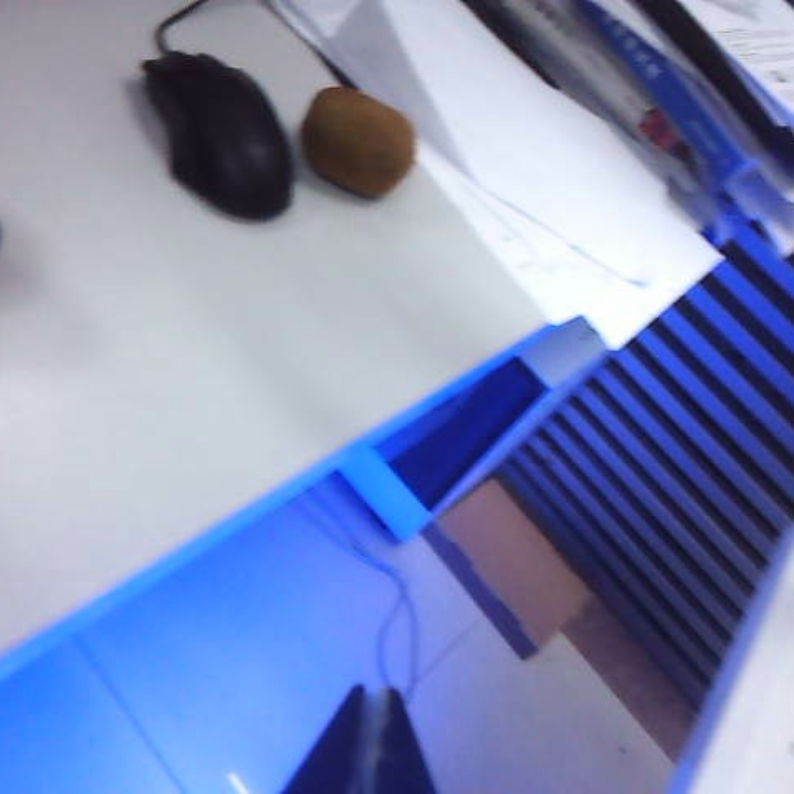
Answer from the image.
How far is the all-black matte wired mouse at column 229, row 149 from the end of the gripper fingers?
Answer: 14 inches
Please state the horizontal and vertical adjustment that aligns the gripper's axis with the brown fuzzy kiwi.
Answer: 2 inches to the left / 0 inches up
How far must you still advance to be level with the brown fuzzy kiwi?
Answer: 15 inches
